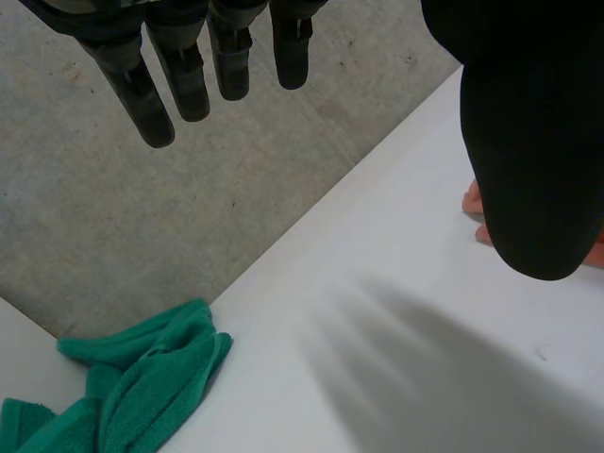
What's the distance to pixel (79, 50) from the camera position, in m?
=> 0.552 m
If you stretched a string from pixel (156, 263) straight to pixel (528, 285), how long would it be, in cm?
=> 56.3 cm
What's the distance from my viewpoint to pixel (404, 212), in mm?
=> 386 mm
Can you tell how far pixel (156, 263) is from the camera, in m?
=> 0.627 m
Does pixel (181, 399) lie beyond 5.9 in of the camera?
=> Yes
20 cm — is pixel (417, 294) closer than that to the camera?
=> No
